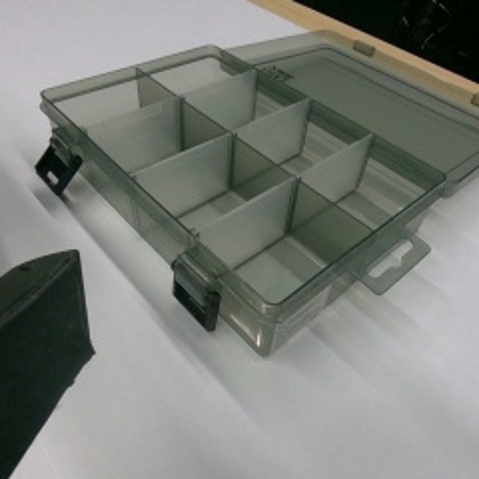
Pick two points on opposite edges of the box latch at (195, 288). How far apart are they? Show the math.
Actual span ~ 2.9 cm
Edge pixels: (171, 262), (218, 312)
Apparent span = sqrt((218 - 171)**2 + (312 - 262)**2) = 69 px
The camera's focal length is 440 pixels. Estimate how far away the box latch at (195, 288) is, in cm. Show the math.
Distance = focal length * actual span / apparent span = 440 * 2.9 / 69 = 18.5 cm
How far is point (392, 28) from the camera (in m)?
1.448
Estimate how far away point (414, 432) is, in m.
0.173
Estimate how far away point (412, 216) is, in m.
0.208
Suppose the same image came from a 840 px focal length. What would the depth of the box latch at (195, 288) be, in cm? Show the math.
Distance = focal length * actual span / apparent span = 840 * 2.9 / 69 = 35.3 cm
